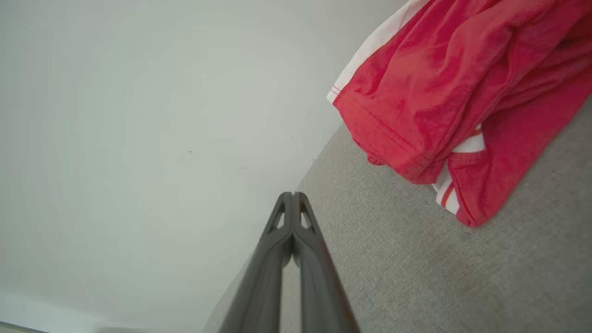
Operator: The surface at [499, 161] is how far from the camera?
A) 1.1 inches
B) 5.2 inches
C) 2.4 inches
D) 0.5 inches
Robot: B) 5.2 inches
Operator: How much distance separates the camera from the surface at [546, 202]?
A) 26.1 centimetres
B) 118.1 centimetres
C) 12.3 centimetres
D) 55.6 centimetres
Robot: C) 12.3 centimetres
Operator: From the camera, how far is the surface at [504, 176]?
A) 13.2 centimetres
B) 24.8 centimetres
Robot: A) 13.2 centimetres
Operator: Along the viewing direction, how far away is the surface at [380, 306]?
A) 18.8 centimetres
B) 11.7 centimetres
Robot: A) 18.8 centimetres
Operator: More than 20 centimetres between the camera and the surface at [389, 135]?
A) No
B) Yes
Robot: A) No
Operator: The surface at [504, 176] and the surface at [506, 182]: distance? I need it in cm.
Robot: 0.4 centimetres
